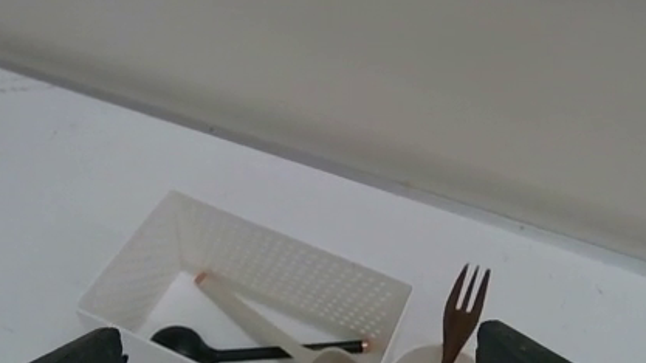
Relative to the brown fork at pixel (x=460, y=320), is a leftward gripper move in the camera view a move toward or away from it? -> away from
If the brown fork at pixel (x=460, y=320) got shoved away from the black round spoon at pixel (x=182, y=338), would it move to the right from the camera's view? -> yes
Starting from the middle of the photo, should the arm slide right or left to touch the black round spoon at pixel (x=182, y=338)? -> left
